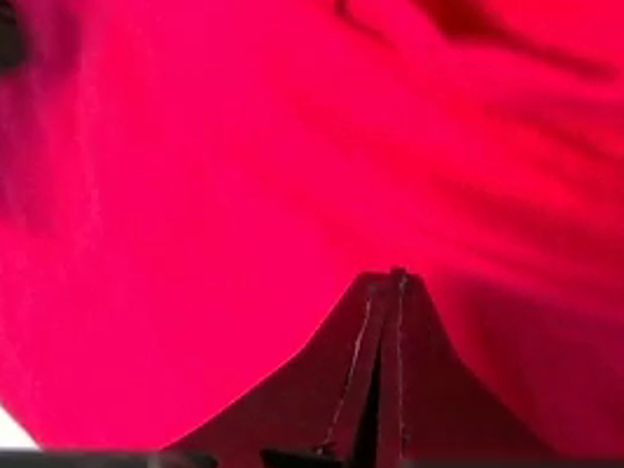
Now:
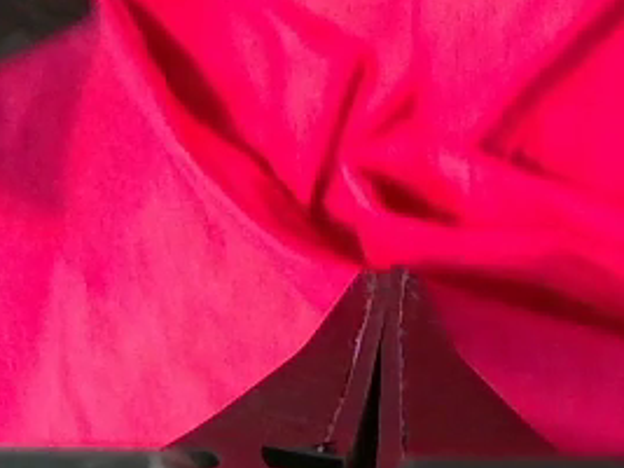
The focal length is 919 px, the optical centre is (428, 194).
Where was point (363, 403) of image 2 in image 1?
on the gripper
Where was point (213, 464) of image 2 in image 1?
on the gripper
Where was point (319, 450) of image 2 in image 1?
on the gripper
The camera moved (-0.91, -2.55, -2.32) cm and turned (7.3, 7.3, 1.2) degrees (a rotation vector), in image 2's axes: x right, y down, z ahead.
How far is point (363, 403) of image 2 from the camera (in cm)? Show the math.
Same point in image 1: it moves with the camera, so can't triangulate
Depth by eye ≈ 9.2 cm
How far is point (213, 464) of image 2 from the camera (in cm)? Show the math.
Same point in image 1: it moves with the camera, so can't triangulate
Depth by eye ≈ 7.2 cm
